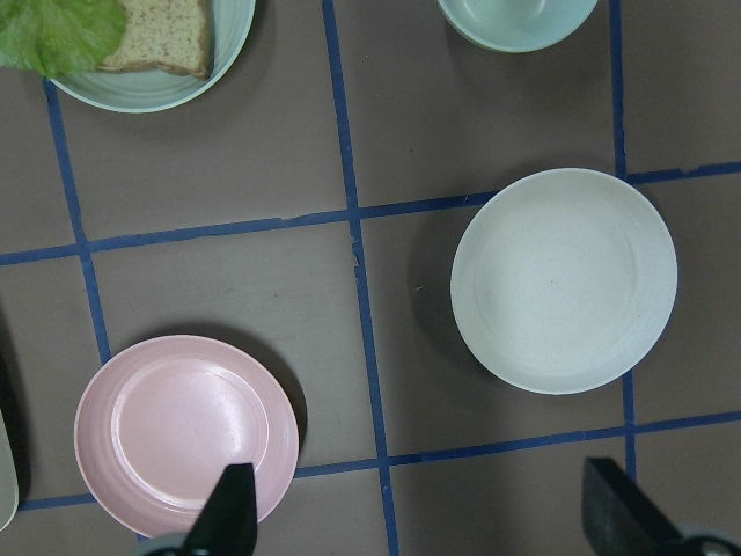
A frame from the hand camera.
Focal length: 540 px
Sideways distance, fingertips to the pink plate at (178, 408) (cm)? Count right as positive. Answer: -20
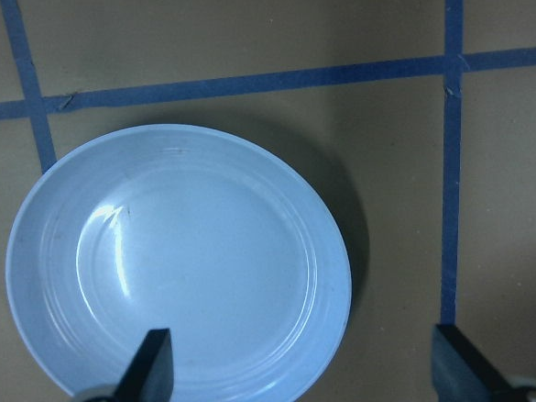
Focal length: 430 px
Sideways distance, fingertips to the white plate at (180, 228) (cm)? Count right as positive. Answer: -6
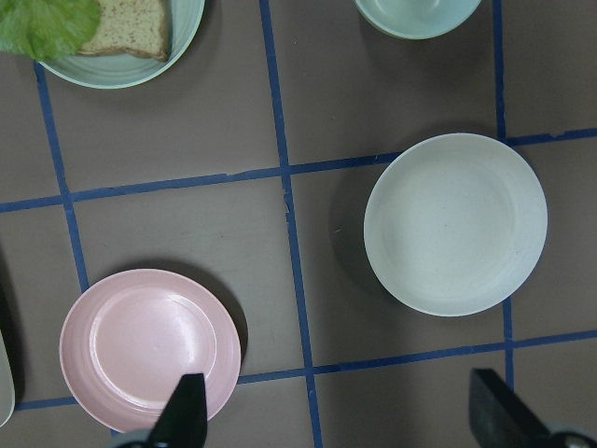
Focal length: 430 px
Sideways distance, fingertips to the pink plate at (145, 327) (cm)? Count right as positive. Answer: -19
